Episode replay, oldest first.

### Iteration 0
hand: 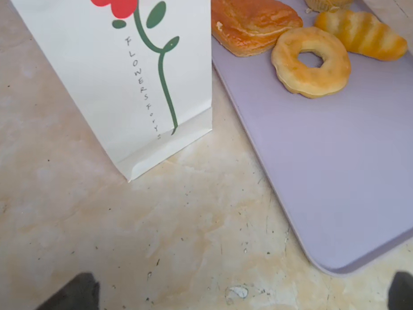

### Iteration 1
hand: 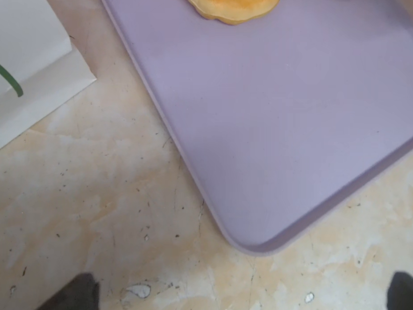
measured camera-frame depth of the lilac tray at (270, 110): 10.2 in.
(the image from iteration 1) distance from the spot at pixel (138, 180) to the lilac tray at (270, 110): 4.8 in.
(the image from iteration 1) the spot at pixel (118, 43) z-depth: 10.8 in.
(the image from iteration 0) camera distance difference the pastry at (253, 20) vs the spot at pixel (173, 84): 4.7 in.
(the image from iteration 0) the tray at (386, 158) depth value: 12.9 in.
